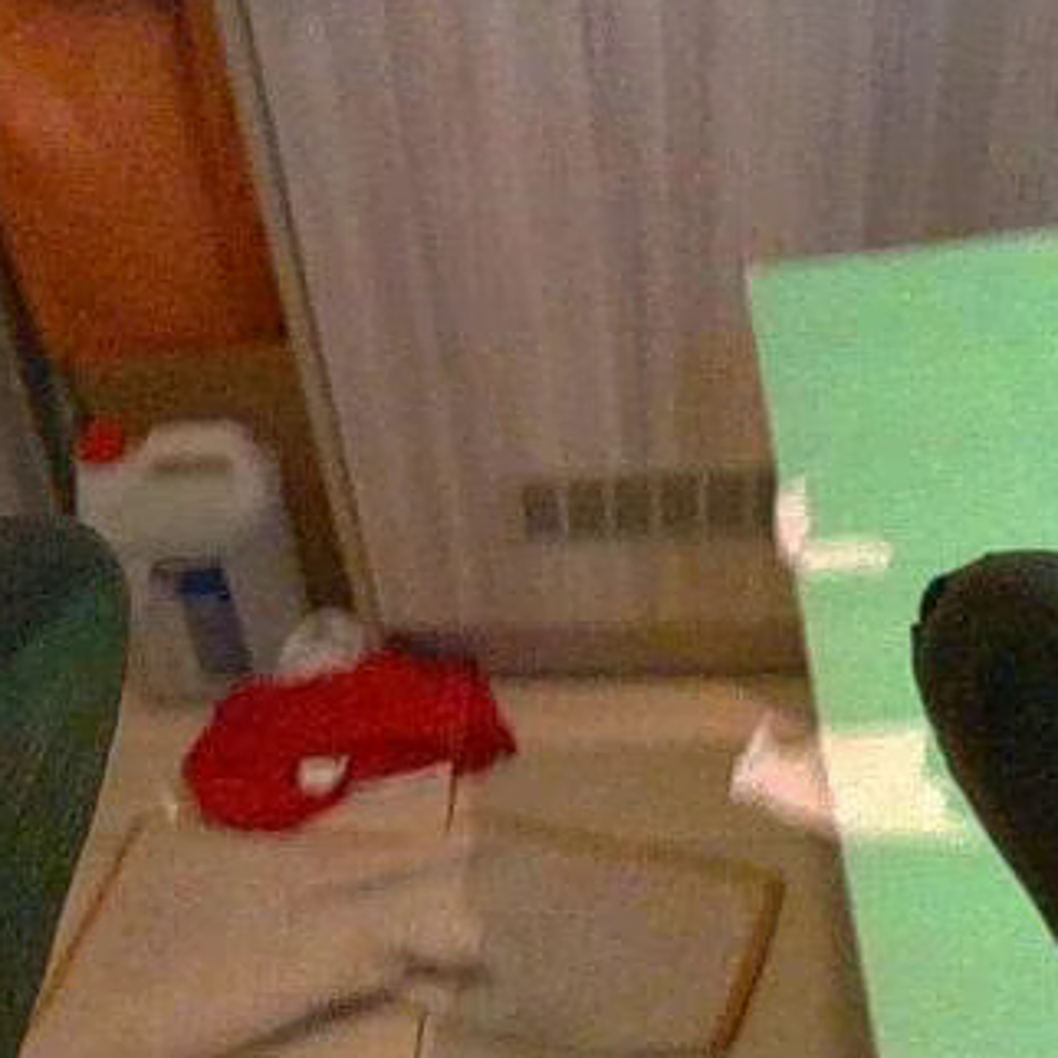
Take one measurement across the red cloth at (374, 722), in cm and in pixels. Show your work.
Physical span ~ 25.3 cm
Edge pixels: (190, 780), (488, 688)
Apparent span = sqrt((488 - 190)**2 + (780 - 688)**2) = 312 px
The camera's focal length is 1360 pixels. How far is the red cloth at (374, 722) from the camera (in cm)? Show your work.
Distance = focal length * physical span / apparent span = 1360 * 25.3 / 312 = 110.3 cm
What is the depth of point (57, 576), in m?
0.09
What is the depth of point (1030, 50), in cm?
80.6
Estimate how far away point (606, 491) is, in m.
1.02
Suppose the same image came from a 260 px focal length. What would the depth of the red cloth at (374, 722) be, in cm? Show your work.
Distance = focal length * physical span / apparent span = 260 * 25.3 / 312 = 21.1 cm
